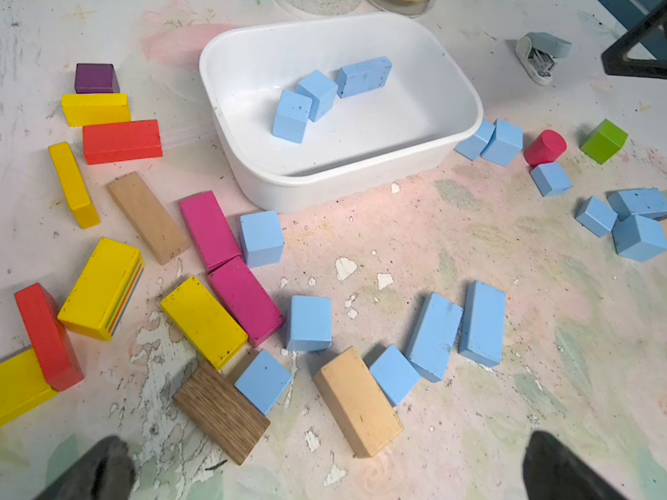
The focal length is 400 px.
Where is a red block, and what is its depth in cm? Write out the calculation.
Location: (35, 302)
Edge pixels: (28, 286), (68, 387)
Size in the image = sqrt((68 - 28)^2 + (387 - 286)^2) = 109 px
Real size ≈ 6.4 cm
Depth = focal length * real size / size in the image = 400 * 6.4 / 109 = 23.5 cm
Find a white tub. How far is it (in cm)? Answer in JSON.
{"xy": [387, 132], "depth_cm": 41.9}
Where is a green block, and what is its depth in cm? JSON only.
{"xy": [604, 145], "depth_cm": 46.2}
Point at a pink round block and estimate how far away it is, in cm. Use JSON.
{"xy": [548, 147], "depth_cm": 42.0}
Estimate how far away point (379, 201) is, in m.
0.377
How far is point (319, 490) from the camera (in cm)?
26.0
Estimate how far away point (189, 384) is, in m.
0.259
